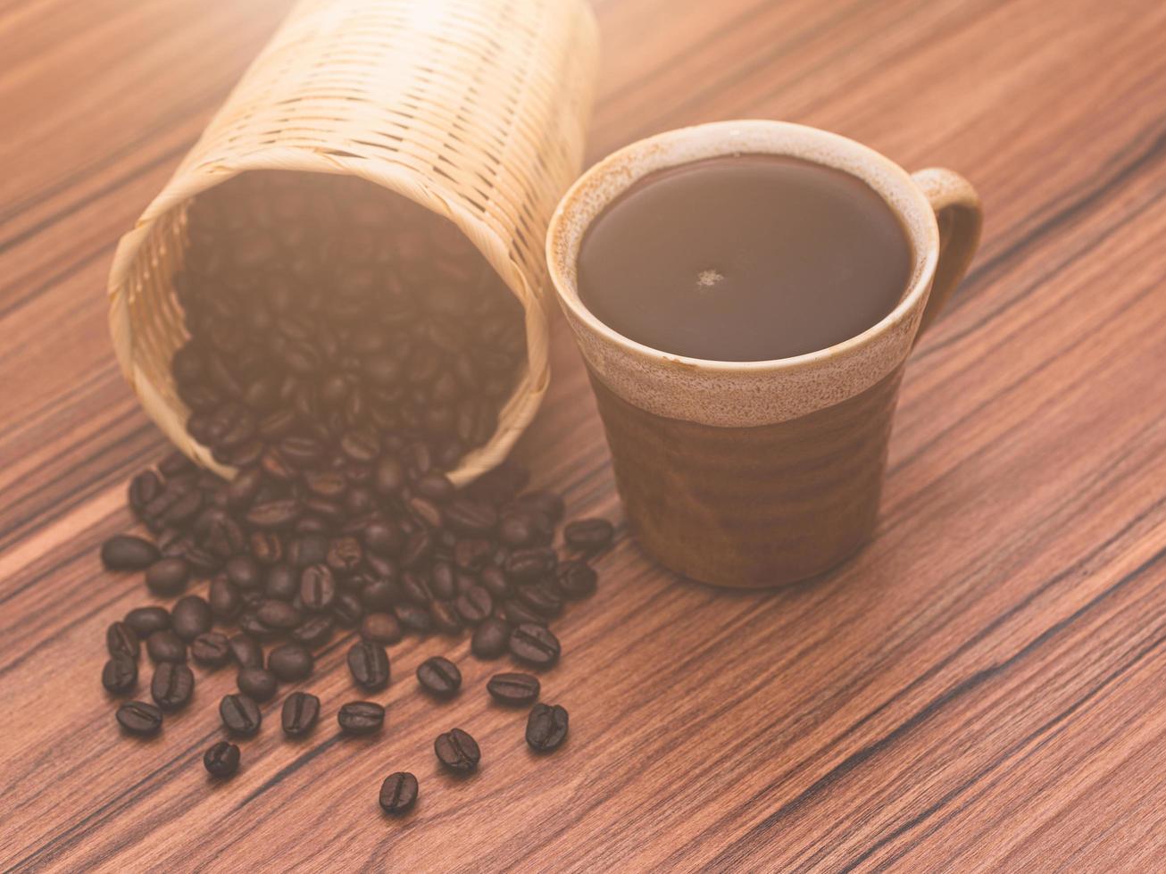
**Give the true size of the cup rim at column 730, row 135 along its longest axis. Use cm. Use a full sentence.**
The span of the cup rim at column 730, row 135 along its longest direction is 8.2 cm.

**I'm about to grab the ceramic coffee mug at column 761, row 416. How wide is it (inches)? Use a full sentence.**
The width across the ceramic coffee mug at column 761, row 416 works out to 2.7 in.

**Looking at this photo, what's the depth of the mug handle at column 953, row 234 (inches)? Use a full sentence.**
Along the camera's viewing axis, the mug handle at column 953, row 234 is 17.8 in out.

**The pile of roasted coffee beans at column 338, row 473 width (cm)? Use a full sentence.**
To fit around the pile of roasted coffee beans at column 338, row 473, the fingers should spread 11.0 cm.

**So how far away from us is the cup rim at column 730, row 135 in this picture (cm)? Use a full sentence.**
The estimated depth of the cup rim at column 730, row 135 from the camera is 44.9 cm.

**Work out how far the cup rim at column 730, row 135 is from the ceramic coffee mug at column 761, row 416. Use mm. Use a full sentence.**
The estimated distance from the ceramic coffee mug at column 761, row 416 to the cup rim at column 730, row 135 is 72 mm.

